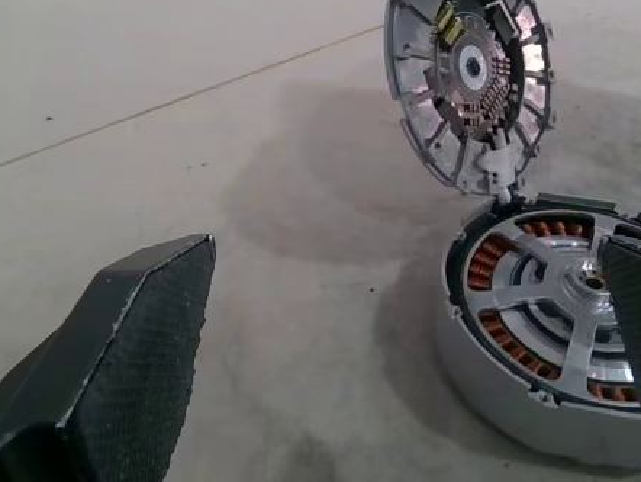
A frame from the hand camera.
How far would I have to move to get from the spoked rotor at 553,286 to the lid at 470,74 in a straight line, in cm? Round it. Write numbers in words. Answer: Eight centimetres.
How far from the camera would you say the lid at 470,74 is, in cm? Round it. Write numbers in words. Answer: Twenty centimetres.
How far does the camera sit from the motor housing at 530,401, in cm? Round it. Write numbers in words. Answer: Fifteen centimetres.
Which of these is closer to the viewer: pixel 582,206 or pixel 469,325? Answer: Pixel 469,325.
depth of the spoked rotor at 553,286
Answer in cm. Round it. Write numbers in words. Answer: Eighteen centimetres.
How much farther into the scene does pixel 483,105 lie than pixel 112,337, in cm? Round it. Write numbers in words. Answer: Thirteen centimetres.
Not the pixel distance, the real one: how far is pixel 382,298 from the motor housing at 530,401, in cm? Round it. Write numbers in words. Answer: Seven centimetres.
